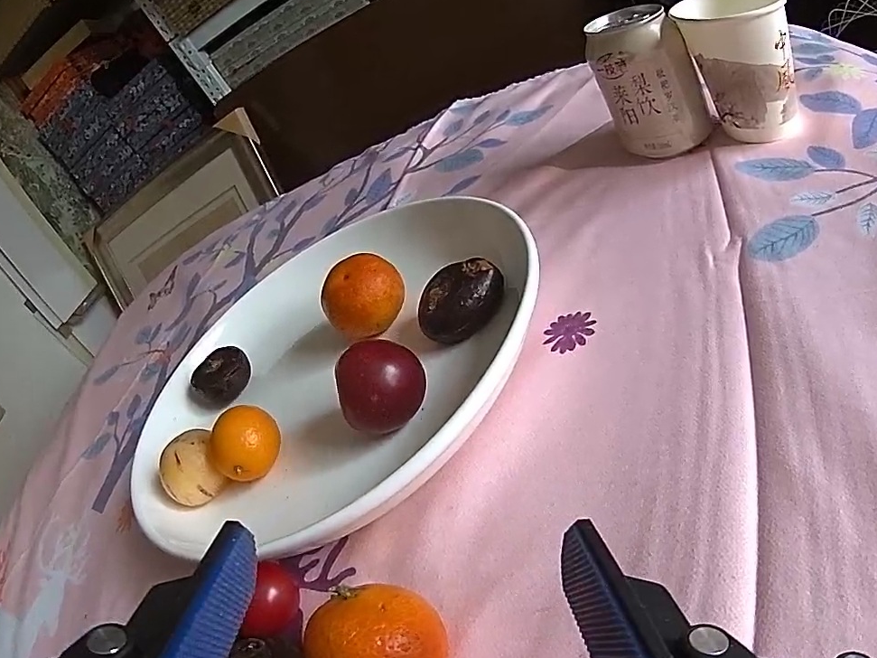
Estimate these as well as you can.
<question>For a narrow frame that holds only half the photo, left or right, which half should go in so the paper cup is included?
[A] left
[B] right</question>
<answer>B</answer>
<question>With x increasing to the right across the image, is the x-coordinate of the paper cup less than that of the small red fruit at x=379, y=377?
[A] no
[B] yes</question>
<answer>A</answer>
